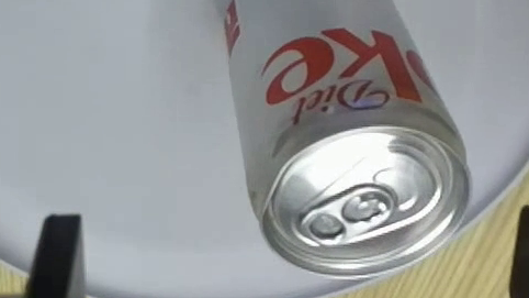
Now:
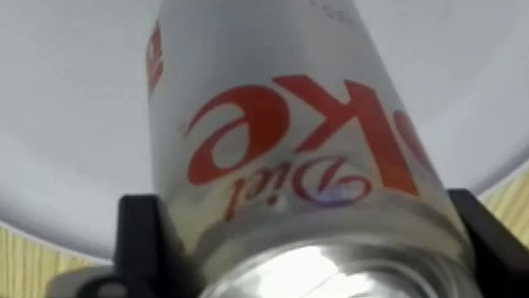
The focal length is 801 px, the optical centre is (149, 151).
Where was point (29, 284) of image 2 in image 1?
out of view
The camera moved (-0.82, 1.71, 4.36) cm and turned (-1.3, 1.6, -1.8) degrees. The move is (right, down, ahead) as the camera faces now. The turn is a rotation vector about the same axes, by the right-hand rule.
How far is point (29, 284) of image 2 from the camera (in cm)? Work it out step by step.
Match in image 1: out of view, so can't triangulate
Estimated depth ~ 38.0 cm
